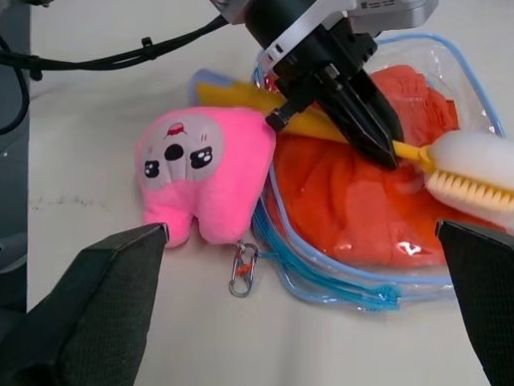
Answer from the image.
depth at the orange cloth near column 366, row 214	9.8 inches.
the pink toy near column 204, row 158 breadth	3.2 inches.
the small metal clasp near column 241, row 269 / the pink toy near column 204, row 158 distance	2.8 inches.
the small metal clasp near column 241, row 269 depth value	9.5 inches.
